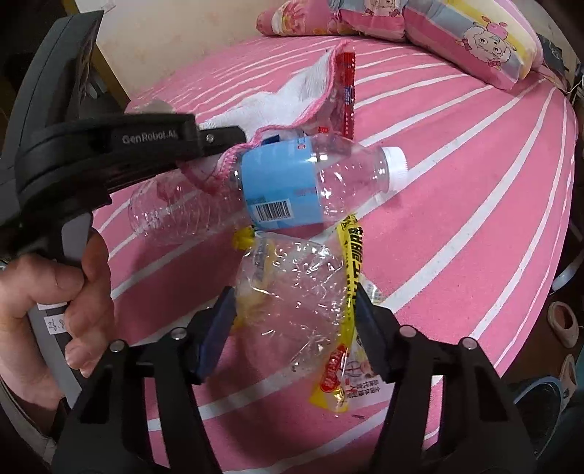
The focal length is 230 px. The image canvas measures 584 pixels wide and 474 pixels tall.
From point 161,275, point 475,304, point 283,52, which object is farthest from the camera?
point 283,52

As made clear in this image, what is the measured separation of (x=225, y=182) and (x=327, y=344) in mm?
111

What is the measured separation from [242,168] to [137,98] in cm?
119.7

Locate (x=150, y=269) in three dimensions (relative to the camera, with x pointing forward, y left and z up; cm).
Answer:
(17.5, 13.1, -3.2)

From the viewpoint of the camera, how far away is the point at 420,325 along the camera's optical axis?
112 mm

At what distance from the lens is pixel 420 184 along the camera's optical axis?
15.8cm

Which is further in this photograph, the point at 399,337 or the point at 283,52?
the point at 283,52

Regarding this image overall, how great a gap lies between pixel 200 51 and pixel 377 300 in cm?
170.3

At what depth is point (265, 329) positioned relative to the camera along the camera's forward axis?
12.4 cm

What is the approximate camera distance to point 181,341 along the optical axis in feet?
0.231

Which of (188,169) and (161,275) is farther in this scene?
(161,275)

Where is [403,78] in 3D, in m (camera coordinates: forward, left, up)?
(0.276, -0.186, 0.262)

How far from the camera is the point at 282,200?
0.130 meters

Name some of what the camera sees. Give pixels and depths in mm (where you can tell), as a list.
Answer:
- empty clear bottle [292,186]
- red wrapper [346,91]: 155 mm
- bed [474,182]: 146 mm

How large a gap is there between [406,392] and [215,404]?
0.123 meters

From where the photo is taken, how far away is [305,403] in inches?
4.10

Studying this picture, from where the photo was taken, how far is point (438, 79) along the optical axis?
26.5 centimetres

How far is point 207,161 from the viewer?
0.126m
